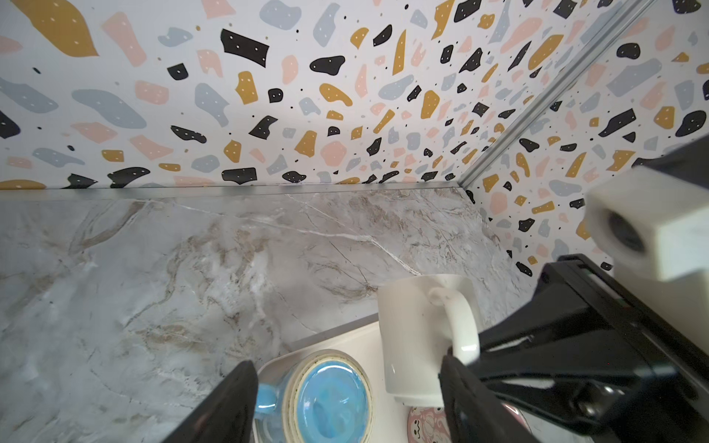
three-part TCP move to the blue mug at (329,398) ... left: 17 mm, down: 125 mm, forward: 65 mm
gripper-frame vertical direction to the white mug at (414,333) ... down
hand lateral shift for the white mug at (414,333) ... right: 45 mm
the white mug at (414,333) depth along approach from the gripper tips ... 64 mm
